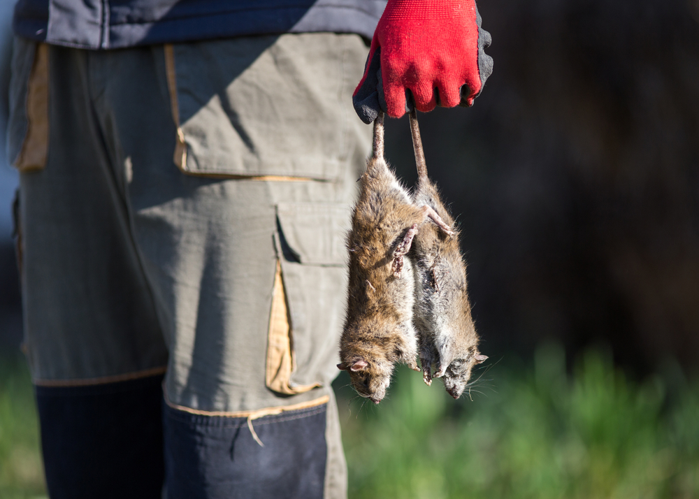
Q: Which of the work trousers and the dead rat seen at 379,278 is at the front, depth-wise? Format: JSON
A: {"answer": "dead rat"}
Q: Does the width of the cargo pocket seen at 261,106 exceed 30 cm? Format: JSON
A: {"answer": false}
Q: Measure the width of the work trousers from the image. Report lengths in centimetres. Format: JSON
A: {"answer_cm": 34.8}
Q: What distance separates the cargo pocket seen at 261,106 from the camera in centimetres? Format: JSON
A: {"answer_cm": 99.2}
